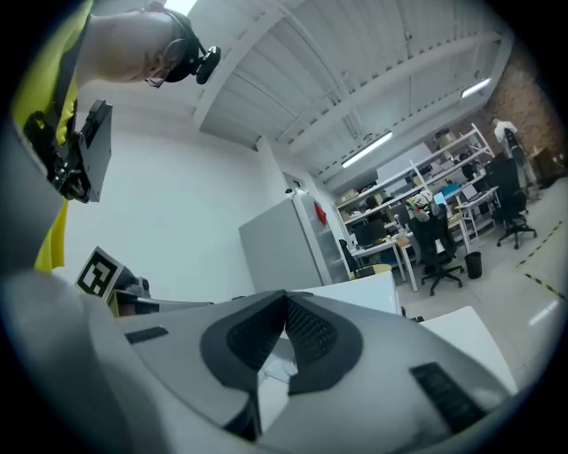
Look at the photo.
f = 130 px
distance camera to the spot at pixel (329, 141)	233.6 cm
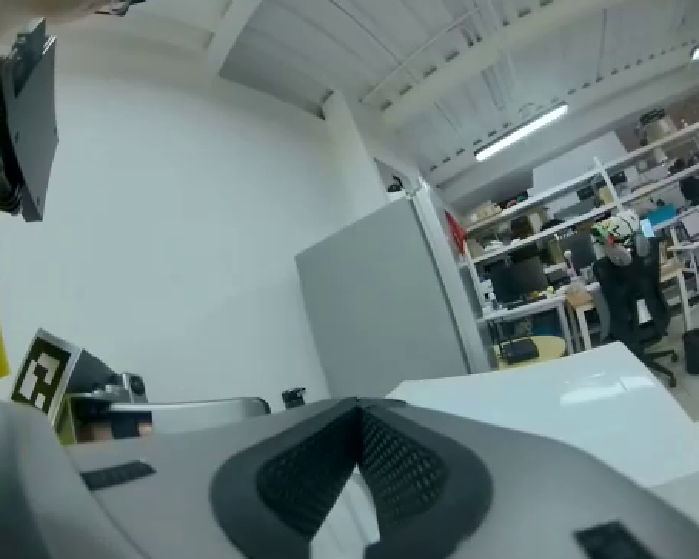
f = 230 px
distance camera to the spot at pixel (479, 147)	274.6 cm
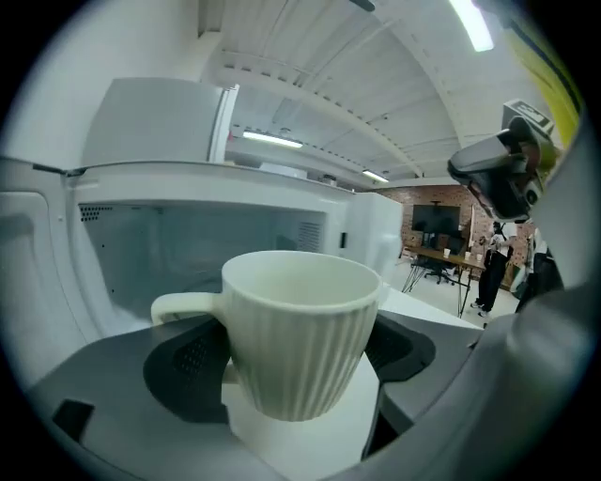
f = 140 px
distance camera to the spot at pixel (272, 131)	277.7 cm
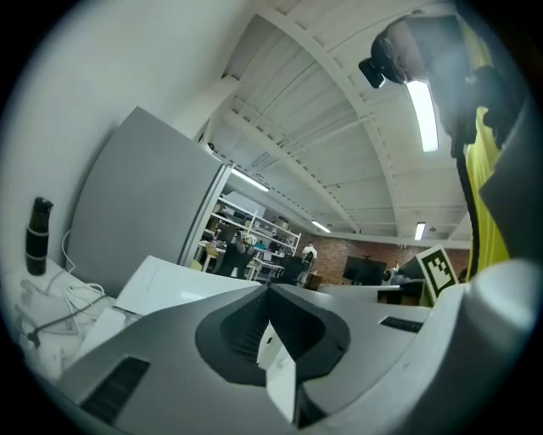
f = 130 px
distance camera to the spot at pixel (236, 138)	235.0 cm
